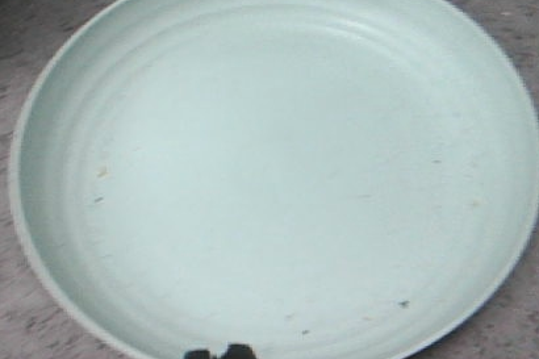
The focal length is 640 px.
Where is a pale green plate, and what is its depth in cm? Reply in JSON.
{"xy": [278, 155], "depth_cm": 27.8}
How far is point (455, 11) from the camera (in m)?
0.279
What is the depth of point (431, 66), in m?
0.286
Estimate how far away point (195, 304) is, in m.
0.246
